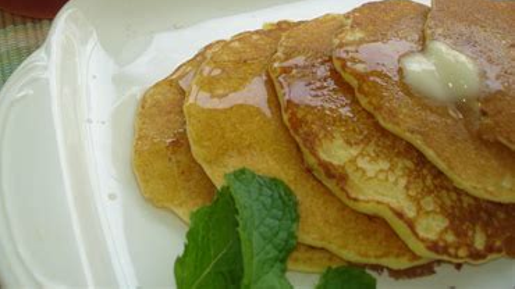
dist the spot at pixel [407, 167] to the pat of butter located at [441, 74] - 3.0 centimeters.
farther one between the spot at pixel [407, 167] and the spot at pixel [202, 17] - The spot at pixel [202, 17].
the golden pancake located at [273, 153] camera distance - 32.3 centimeters.
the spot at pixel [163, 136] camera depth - 33.6 centimeters.
